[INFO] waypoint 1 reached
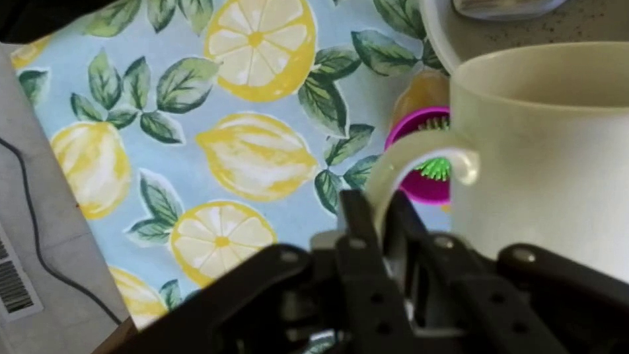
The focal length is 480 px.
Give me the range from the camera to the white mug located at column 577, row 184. 14.0 centimeters
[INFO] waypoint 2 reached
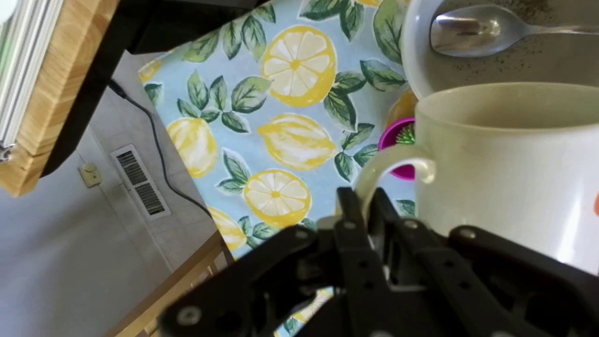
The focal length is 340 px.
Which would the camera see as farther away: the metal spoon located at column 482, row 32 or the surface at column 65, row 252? the surface at column 65, row 252
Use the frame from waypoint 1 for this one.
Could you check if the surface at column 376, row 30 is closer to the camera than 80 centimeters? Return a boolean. true
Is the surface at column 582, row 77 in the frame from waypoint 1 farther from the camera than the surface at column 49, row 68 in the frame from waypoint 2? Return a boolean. false
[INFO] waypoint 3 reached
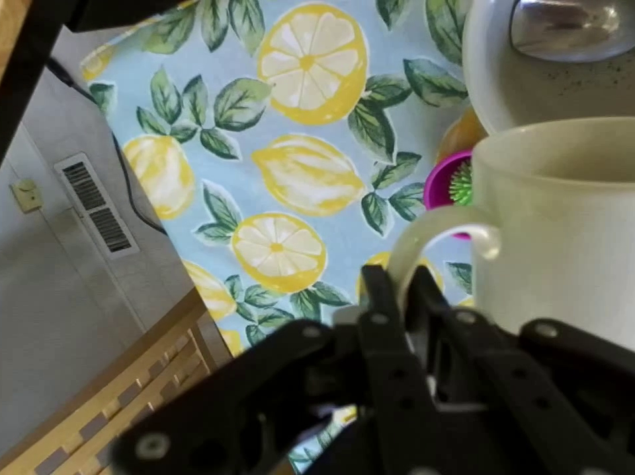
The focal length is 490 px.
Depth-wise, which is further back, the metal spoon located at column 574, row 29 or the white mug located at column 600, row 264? the metal spoon
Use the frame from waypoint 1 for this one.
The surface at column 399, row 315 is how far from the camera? 9.4 centimeters
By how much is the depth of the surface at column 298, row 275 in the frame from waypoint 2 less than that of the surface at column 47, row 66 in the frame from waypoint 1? 22.2 centimeters
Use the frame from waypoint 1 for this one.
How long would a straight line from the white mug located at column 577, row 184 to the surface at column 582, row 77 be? 6.6 centimeters
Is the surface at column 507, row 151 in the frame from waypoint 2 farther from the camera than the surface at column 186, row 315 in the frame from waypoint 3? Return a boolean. false
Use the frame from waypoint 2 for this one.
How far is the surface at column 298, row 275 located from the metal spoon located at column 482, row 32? 24.3 centimeters
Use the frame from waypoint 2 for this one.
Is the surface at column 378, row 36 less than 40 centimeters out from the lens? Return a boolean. true
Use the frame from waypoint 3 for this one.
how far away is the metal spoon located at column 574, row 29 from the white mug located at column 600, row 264 16.4 centimeters
